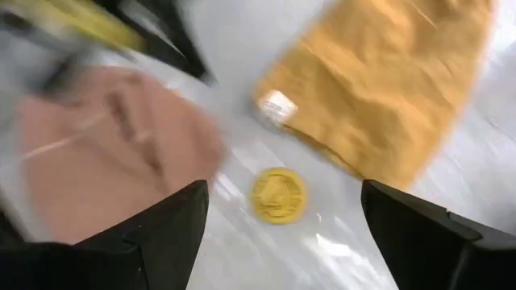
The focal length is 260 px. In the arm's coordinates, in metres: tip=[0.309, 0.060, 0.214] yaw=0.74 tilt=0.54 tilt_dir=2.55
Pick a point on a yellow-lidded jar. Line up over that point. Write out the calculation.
Yellow-lidded jar: pixel (278, 195)
Where the gripper would land: (296, 188)
Error right in the image ≈ -0.022 m
Error up in the image ≈ -0.008 m
Image right, in the arm's axes = (cos(yaw), sin(yaw)) = (cos(0.74), sin(0.74)) = (0.738, 0.674)
Image up, in the arm's axes = (-sin(yaw), cos(yaw)) = (-0.674, 0.738)
Move = error right · image right + error up · image up = -0.022 · (0.738, 0.674) + (-0.008) · (-0.674, 0.738) = (-0.011, -0.021) m
Target = tip + move = (0.309, 0.060) + (-0.011, -0.021) = (0.298, 0.039) m
Length of the move = √((-0.011)² + (-0.021)²) = 0.024 m
Already lined up (within 0.02 m)? 0.024 ≥ 0.02, so no
